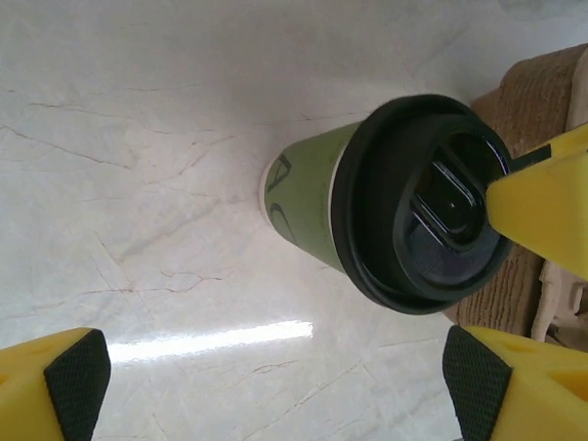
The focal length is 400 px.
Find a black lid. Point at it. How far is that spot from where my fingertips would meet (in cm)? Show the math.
Where the fingertips would meet: at (276, 348), depth ≈ 9.3 cm
Black lid: at (418, 246), depth ≈ 14.3 cm
Forward = object depth − fingertip depth = 14.3 − 9.3 = 5.0 cm
Right of the fingertips ≈ 5.1 cm
Down from the fingertips ≈ -1.7 cm
Distance = √(forward² + right² + down²) = √(5.0² + 5.1² + (-1.7)²) = 7.3 cm
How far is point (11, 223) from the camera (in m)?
0.195
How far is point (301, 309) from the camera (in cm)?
26.7
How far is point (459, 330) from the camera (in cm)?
8.6
